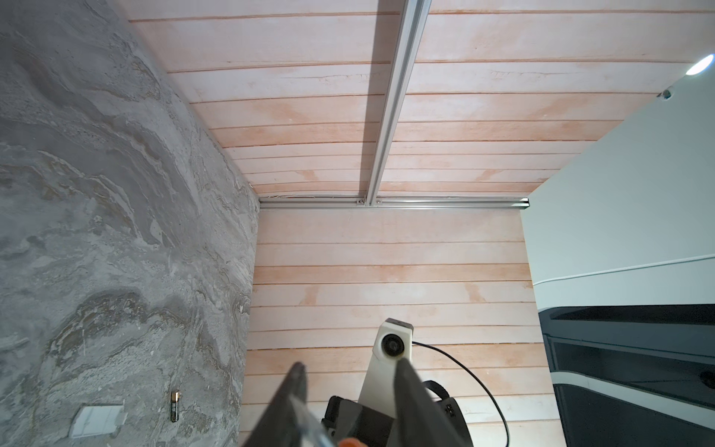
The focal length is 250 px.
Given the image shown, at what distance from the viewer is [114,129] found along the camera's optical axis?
0.982 feet

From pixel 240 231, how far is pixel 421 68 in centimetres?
54.4

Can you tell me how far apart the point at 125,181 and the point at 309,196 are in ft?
1.912

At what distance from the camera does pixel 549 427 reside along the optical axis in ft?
2.446

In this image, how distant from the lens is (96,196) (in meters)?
0.278

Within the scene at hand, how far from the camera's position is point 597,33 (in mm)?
400

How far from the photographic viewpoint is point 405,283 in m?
0.846

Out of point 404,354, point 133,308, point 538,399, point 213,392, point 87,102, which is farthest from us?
point 538,399

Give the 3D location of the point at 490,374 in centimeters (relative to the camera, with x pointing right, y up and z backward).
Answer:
(44.1, -42.1, -78.1)

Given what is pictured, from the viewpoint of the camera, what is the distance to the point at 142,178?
34.2 cm

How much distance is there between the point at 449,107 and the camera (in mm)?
529

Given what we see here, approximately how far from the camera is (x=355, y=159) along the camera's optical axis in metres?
0.694

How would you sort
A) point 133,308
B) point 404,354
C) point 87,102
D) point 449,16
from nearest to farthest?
point 404,354 < point 87,102 < point 133,308 < point 449,16

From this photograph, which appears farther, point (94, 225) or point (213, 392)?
point (213, 392)

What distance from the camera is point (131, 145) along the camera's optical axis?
32.5 cm

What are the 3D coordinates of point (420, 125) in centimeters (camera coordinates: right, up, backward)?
(16.4, 22.6, -57.8)

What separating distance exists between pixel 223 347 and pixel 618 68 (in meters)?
0.942

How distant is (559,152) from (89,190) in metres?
0.959

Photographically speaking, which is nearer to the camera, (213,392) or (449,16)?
(449,16)

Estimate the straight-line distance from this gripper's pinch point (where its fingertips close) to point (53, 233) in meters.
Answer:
0.318

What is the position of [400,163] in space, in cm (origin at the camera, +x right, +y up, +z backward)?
(14.4, 17.8, -71.0)

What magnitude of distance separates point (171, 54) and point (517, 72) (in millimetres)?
591

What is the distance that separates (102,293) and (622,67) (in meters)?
0.868

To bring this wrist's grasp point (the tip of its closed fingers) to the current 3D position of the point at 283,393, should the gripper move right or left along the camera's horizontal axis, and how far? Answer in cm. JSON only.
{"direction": "left", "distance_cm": 1.9}

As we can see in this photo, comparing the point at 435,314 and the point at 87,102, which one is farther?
the point at 435,314

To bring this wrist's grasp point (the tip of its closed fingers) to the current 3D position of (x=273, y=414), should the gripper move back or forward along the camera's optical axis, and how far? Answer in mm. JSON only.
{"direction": "back", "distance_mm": 26}

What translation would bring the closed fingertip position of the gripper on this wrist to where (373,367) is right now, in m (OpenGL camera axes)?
(0.024, -0.074, -0.150)
